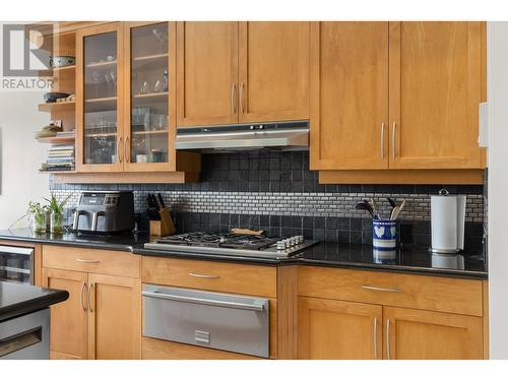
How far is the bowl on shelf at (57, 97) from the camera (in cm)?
323.2
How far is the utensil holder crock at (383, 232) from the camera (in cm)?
231.4
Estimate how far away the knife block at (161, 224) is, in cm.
293.0
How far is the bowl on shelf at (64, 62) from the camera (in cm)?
316.6
